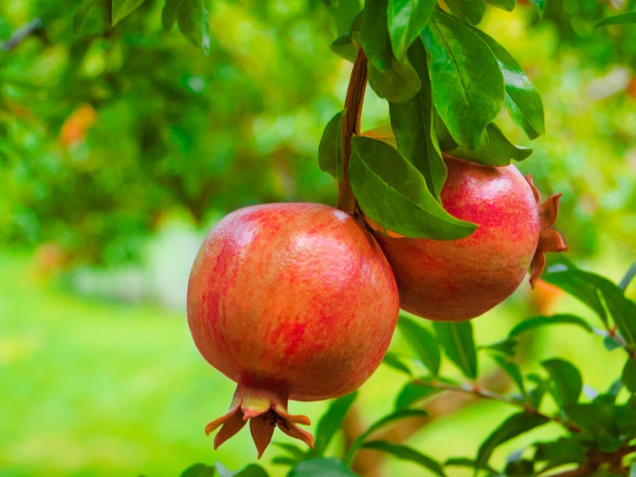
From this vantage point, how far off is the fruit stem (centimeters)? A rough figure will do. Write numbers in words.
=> fifty-one centimetres
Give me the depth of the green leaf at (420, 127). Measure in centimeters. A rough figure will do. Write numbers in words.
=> fifty centimetres
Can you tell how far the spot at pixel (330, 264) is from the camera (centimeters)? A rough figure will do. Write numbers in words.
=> forty-eight centimetres
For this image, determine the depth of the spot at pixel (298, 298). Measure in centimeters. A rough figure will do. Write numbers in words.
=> forty-seven centimetres
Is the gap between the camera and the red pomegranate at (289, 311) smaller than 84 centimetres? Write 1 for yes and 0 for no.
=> 1
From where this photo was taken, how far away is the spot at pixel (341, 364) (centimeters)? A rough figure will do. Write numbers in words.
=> forty-eight centimetres
